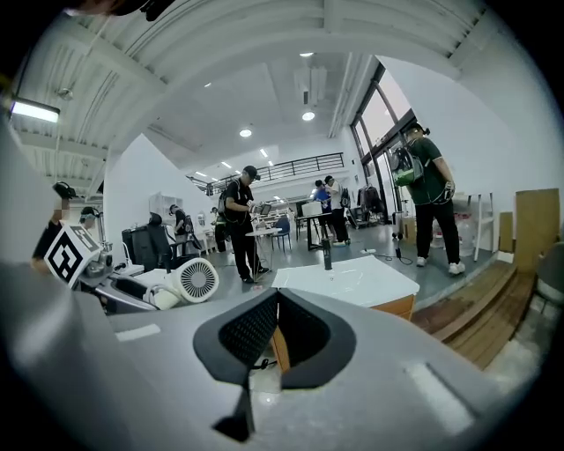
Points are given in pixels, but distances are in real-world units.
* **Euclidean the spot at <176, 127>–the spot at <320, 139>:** 21.9 ft
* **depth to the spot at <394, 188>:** 10.4 ft
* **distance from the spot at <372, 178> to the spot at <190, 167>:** 30.3 ft
